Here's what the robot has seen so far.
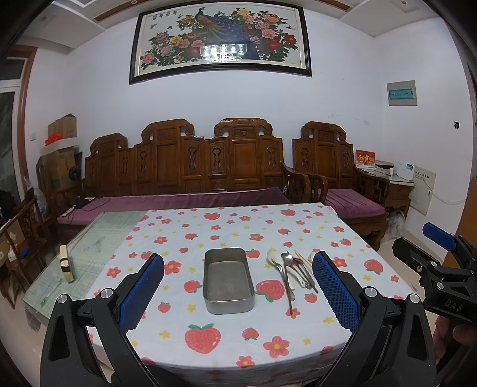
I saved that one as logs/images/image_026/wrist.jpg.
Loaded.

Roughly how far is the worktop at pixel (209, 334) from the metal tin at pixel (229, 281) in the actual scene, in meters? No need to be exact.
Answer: 0.2 metres.
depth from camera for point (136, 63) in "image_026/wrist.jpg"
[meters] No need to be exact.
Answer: 1.2 metres.
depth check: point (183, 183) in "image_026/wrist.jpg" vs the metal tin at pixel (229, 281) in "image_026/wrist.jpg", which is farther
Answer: Point (183, 183) in "image_026/wrist.jpg".
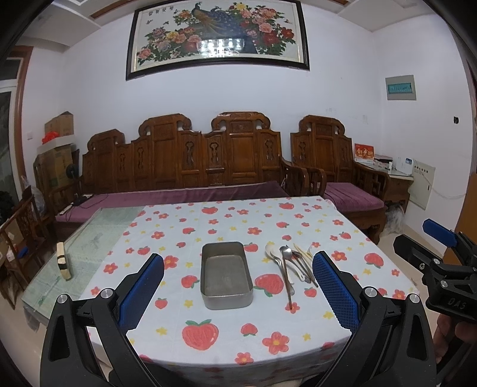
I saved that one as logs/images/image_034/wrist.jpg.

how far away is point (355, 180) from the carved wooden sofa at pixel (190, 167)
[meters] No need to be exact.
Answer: 1.6 metres.
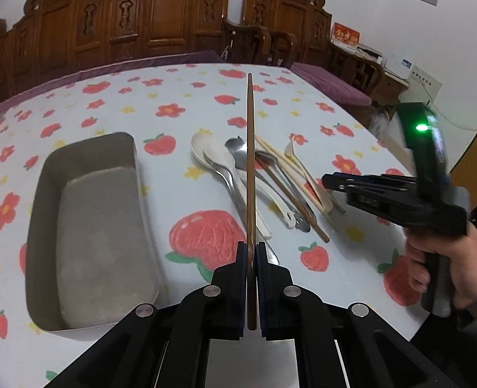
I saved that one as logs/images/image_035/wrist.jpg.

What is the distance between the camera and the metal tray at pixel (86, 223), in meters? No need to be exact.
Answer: 0.2 metres.
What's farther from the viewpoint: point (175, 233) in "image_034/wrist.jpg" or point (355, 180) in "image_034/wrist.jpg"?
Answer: Point (355, 180) in "image_034/wrist.jpg".
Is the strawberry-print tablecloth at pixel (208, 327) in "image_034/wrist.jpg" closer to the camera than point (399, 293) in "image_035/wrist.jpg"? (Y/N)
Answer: N.
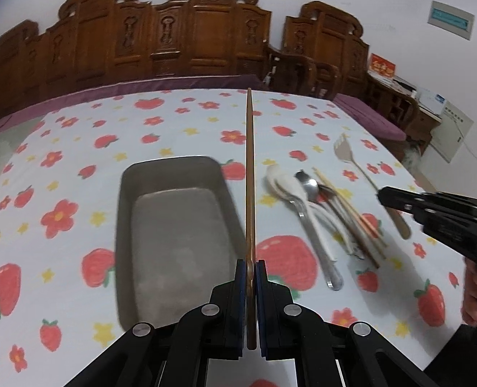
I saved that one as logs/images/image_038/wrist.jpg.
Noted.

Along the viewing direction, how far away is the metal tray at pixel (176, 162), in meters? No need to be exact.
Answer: 0.3 metres.
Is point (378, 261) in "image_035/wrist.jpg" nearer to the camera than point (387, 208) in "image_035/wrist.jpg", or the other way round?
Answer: Point (387, 208) in "image_035/wrist.jpg".
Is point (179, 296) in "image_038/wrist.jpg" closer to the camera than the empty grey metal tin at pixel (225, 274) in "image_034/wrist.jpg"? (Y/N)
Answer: Y.
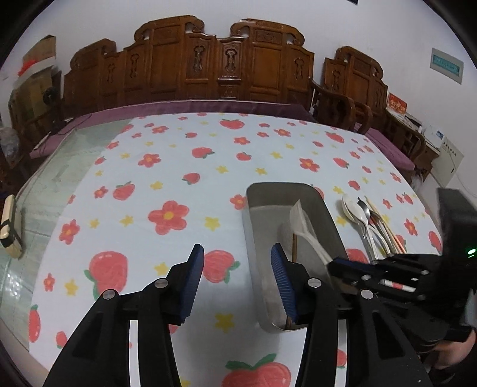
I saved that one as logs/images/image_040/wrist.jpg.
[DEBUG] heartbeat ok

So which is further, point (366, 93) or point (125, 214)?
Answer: Point (366, 93).
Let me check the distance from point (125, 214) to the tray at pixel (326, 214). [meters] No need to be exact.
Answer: 0.3 metres.
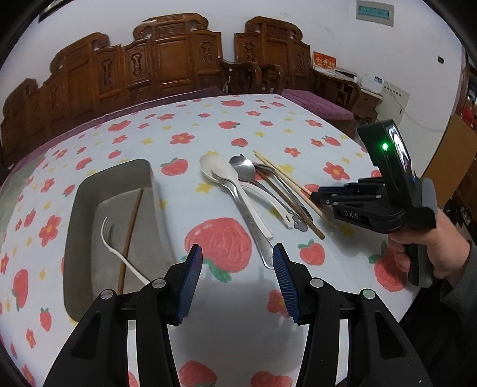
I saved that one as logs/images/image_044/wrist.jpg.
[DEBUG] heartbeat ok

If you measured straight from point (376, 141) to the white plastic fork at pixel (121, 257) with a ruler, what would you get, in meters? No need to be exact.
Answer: 0.3 metres.
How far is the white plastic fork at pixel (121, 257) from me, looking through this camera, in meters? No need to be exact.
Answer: 0.2 metres.
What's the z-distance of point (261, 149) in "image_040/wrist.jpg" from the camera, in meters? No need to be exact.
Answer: 0.4 metres.
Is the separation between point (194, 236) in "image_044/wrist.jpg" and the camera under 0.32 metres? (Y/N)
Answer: Y.
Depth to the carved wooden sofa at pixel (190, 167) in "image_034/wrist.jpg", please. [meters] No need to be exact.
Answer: 1.6 metres.
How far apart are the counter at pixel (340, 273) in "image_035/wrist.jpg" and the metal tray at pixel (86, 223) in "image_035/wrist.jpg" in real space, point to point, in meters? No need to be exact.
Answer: 0.3 metres.
